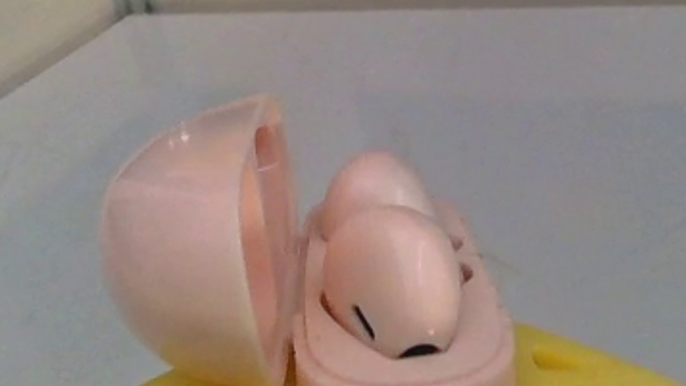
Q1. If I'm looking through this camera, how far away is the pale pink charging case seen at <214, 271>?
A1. 6.2 centimeters

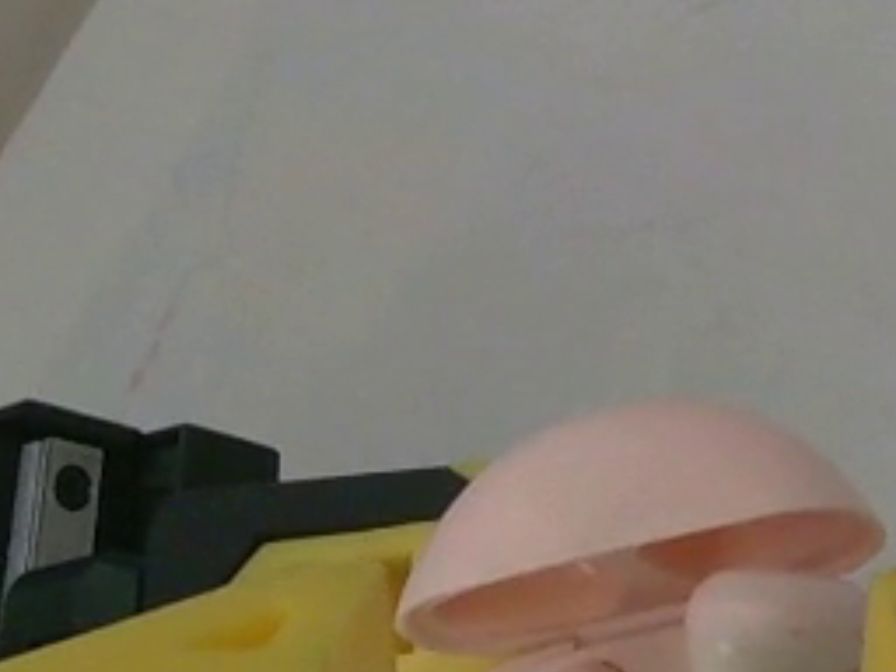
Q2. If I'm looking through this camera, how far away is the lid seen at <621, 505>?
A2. 12.0 centimeters

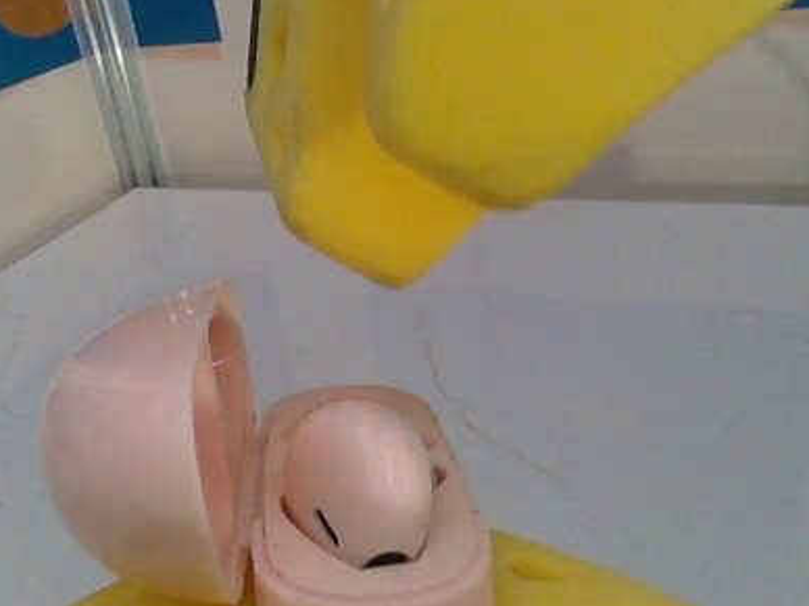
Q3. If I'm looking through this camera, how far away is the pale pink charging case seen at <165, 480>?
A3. 6.1 centimeters

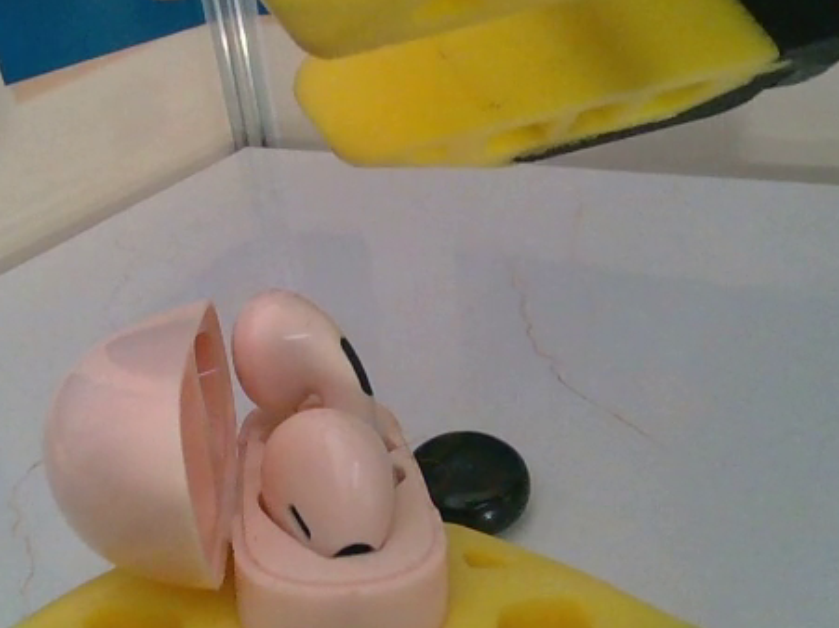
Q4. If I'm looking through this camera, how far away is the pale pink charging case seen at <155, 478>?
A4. 6.2 centimeters

